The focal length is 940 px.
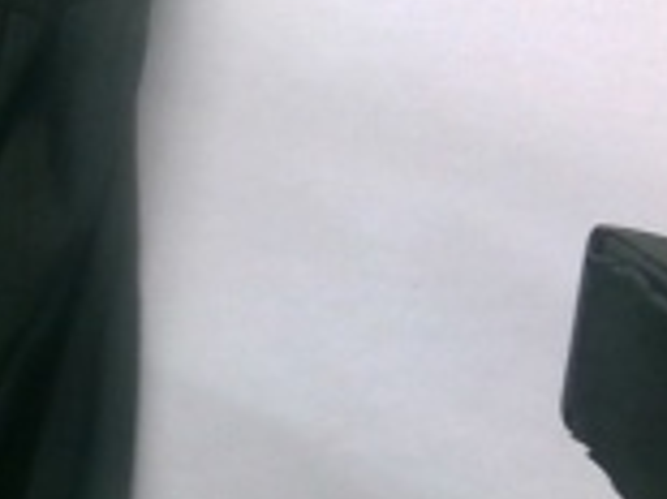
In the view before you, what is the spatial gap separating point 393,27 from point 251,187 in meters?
0.051

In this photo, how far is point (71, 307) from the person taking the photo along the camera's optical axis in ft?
0.502

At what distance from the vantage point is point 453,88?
194mm

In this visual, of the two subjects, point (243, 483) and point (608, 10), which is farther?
point (608, 10)

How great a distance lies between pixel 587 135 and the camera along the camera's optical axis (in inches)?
7.50

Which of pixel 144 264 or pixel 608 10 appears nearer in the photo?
pixel 144 264

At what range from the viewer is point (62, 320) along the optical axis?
15.2cm

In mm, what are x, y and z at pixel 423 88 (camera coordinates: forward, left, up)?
(194, -17, 32)

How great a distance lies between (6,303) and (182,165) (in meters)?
0.046

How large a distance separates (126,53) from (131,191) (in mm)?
32

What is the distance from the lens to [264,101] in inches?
7.42

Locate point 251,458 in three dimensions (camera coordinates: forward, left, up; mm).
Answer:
(148, 13, -33)

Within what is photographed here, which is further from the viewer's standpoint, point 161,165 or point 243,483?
point 161,165

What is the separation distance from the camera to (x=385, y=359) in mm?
160

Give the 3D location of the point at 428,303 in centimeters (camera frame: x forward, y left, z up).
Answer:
(16.7, -1.5, -0.9)

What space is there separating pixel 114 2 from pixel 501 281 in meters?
0.092

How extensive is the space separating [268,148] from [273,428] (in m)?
0.057

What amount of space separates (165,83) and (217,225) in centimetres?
3.7

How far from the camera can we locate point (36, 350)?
14.8 centimetres

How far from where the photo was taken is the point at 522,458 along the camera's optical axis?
0.154 meters

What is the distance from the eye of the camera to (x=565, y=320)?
6.61 inches
